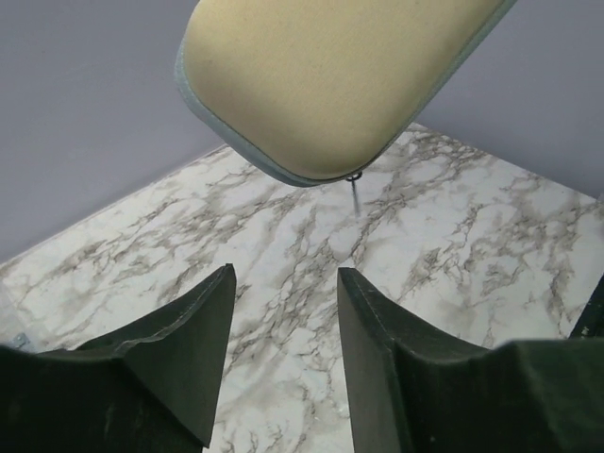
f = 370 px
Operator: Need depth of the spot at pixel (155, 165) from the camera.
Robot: 29.0 inches
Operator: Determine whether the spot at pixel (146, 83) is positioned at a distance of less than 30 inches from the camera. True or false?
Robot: True
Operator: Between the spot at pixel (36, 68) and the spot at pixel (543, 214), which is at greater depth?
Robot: The spot at pixel (543, 214)
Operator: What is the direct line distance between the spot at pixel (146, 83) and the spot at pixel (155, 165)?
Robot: 6.3 inches
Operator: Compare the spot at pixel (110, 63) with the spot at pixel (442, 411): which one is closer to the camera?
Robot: The spot at pixel (442, 411)
